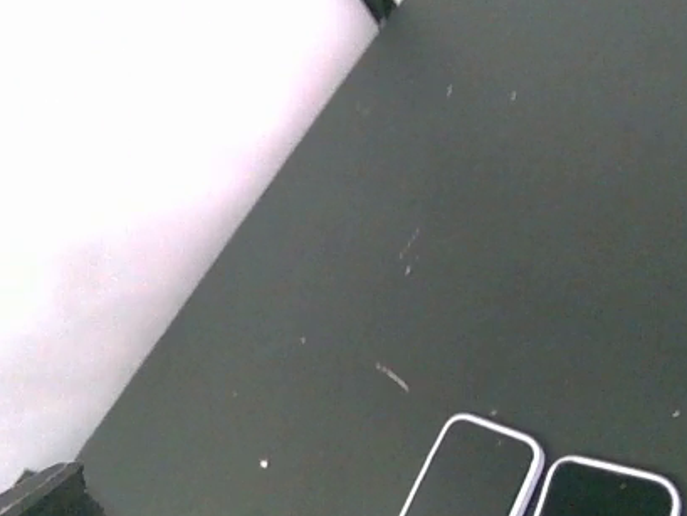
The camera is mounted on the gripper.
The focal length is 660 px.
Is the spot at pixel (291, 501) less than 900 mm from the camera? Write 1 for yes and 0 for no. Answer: 1
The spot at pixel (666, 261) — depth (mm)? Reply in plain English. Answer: About 431 mm from the camera.
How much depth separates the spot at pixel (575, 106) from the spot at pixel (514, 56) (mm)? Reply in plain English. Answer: Roughly 90 mm.
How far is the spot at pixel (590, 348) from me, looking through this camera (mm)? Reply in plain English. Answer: 428 mm or so.
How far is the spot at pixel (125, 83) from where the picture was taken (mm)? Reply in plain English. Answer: The spot at pixel (125, 83) sits about 726 mm away.
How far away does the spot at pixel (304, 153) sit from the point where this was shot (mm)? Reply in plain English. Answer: It's 783 mm away.
